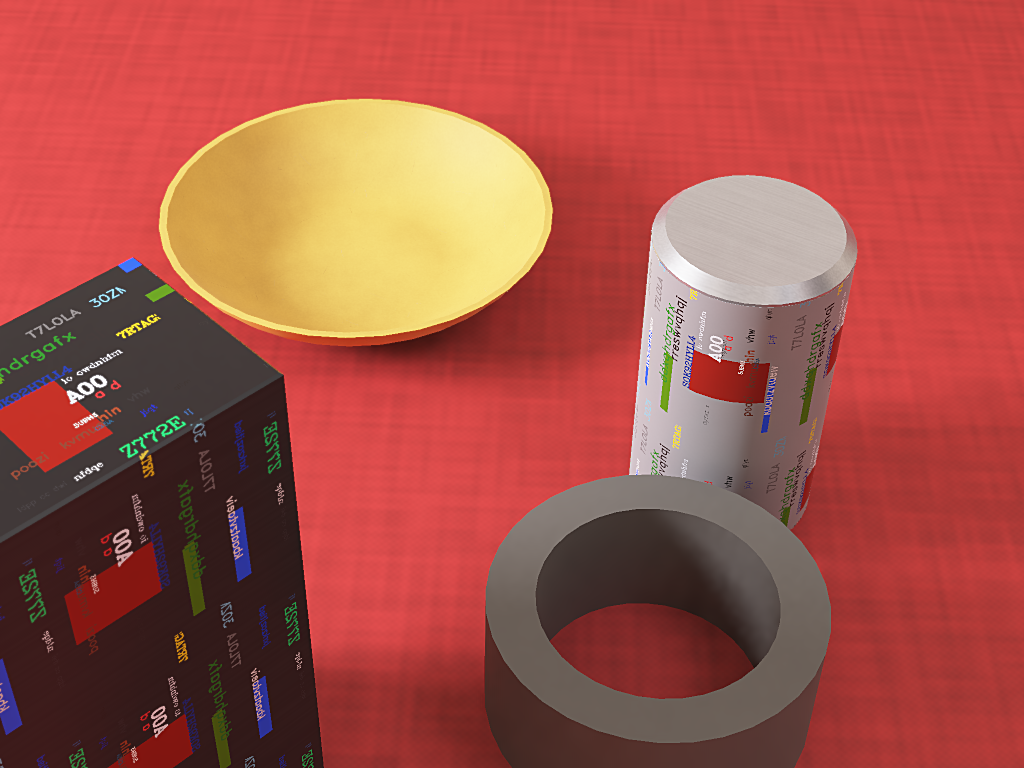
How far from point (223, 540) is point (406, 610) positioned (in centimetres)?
16.0

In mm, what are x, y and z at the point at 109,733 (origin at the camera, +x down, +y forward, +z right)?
(90, 437, -104)

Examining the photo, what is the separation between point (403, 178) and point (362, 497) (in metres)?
0.184

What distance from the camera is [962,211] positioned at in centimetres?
75.3

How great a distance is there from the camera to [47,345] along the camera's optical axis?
0.418 meters

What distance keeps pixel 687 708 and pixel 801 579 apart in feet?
0.209

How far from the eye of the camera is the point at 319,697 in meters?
0.554

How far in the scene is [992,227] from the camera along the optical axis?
74.5cm

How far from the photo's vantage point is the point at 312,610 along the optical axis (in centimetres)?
58.0

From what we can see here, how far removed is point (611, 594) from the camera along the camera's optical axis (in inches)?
22.82

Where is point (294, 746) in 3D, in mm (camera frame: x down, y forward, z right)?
(109, 507, -65)

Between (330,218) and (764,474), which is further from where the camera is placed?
(330,218)

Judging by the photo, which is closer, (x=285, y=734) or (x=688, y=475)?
(x=285, y=734)

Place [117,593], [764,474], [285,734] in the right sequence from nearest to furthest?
[117,593]
[285,734]
[764,474]

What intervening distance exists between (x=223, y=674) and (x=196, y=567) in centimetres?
4.7

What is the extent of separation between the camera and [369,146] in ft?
2.464

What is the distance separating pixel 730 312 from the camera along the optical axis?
1.721ft
